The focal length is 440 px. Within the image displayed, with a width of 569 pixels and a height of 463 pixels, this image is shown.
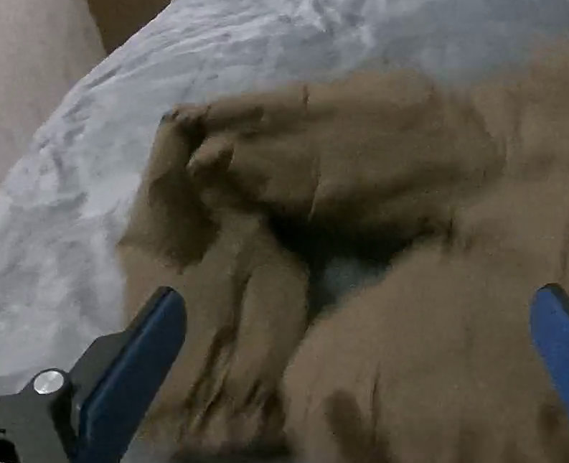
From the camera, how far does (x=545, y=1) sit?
63.9 centimetres

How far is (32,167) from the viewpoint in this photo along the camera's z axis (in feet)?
1.829

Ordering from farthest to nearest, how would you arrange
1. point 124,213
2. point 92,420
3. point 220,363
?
1. point 124,213
2. point 220,363
3. point 92,420

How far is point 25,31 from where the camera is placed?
140.8cm

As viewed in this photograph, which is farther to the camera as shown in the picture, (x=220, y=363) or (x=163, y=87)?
(x=163, y=87)

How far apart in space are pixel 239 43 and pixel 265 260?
0.547 metres

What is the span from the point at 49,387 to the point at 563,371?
0.108 m

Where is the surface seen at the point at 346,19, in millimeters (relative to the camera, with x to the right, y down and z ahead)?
(100, -365, 703)

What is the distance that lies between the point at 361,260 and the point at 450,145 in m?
0.105

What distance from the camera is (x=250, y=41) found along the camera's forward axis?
2.293 feet

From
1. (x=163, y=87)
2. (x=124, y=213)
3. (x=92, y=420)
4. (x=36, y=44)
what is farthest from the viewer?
(x=36, y=44)

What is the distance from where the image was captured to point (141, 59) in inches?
29.49

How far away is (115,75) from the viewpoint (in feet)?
2.380

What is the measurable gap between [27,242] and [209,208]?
0.289 meters

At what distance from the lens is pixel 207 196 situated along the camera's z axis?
275mm

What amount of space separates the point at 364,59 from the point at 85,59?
66.27 inches

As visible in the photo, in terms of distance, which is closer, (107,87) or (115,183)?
(115,183)

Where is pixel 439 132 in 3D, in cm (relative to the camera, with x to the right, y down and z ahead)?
(9.5, -6.1, 25.8)

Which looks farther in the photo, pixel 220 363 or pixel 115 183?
pixel 115 183

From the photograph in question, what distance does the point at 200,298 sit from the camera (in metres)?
0.248

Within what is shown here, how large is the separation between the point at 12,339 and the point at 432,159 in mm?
377

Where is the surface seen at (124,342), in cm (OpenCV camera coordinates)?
(-3.5, 2.4, 9.0)

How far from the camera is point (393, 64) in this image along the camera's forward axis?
54.4cm
